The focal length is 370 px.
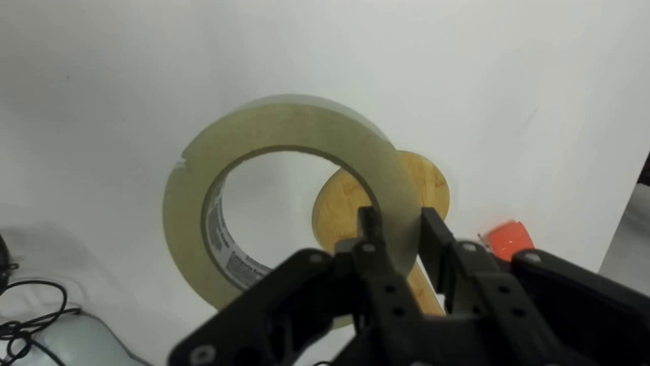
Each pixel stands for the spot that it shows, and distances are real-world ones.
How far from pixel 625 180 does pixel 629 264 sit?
0.541 meters

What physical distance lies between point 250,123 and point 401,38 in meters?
0.237

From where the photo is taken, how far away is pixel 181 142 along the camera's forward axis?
1.165ft

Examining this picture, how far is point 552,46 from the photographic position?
368mm

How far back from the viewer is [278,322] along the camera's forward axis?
0.316 feet

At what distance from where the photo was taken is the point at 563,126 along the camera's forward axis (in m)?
0.427

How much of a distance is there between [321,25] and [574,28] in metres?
0.248

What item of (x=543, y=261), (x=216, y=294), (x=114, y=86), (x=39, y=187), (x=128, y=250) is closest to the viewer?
(x=543, y=261)

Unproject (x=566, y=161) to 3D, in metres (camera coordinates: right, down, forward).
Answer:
(0.295, -0.027, 0.457)

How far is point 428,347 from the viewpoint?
0.076 metres

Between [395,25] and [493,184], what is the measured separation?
0.238m

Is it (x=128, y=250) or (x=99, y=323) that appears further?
(x=99, y=323)

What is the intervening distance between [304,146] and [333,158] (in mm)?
13

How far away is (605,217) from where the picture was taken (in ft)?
1.730

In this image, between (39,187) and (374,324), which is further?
(39,187)

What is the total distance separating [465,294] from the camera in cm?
11.0

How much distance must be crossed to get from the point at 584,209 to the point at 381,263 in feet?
1.698

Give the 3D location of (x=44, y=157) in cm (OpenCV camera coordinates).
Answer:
(-25.7, -2.4, 34.1)

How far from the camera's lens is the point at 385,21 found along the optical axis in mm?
326

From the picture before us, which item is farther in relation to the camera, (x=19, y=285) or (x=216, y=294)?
(x=19, y=285)

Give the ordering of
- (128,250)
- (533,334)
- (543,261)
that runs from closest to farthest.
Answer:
(533,334) → (543,261) → (128,250)

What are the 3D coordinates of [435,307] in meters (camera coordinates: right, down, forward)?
(0.095, 0.107, 0.322)

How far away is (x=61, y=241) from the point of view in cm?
39.4
